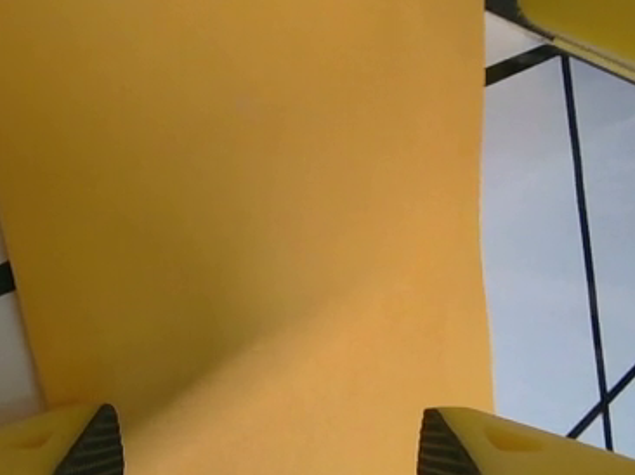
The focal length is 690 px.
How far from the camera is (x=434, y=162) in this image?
0.457 ft

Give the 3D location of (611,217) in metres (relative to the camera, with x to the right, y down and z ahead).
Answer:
(0.079, -0.006, 0.192)

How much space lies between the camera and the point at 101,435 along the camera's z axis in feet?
0.279

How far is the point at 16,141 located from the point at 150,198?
21mm

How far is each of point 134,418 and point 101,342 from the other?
0.044ft

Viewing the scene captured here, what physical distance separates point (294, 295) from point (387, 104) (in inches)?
1.57

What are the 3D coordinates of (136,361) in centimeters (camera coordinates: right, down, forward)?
(-2.7, 1.8, 10.0)

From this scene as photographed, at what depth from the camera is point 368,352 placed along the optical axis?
0.436 feet

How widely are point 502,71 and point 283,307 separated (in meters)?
0.075

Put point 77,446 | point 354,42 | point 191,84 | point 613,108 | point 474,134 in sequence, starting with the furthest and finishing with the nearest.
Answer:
point 613,108
point 474,134
point 354,42
point 191,84
point 77,446

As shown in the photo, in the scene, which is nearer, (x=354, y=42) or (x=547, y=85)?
(x=354, y=42)

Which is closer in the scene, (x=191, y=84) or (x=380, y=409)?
(x=191, y=84)

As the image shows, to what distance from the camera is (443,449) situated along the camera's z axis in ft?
0.283

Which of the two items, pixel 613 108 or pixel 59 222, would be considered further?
pixel 613 108

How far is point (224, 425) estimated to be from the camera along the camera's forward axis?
0.112 m

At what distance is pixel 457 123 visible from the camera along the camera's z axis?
14.3 centimetres

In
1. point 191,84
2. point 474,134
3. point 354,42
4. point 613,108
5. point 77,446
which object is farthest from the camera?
point 613,108

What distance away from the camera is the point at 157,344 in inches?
4.01

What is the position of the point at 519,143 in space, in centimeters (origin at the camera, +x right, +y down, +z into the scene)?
(4.6, -2.2, 15.9)

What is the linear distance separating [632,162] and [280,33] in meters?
0.127

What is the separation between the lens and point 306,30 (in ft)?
0.371

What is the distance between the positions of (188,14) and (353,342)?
66mm

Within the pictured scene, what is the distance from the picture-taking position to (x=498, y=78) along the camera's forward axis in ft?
0.494
